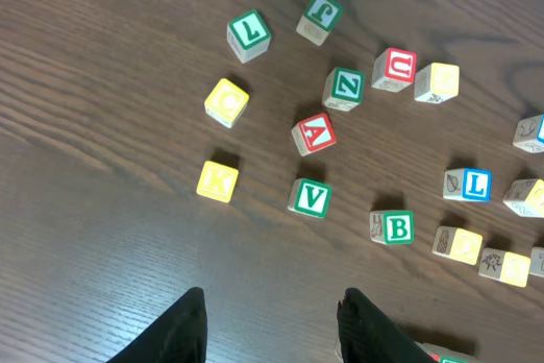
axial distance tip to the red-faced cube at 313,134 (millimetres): 229
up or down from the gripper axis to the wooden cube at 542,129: down
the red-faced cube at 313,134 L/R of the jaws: right
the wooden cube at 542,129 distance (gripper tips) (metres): 0.39
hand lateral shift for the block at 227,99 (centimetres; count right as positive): -4
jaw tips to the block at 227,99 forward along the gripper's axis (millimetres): 232
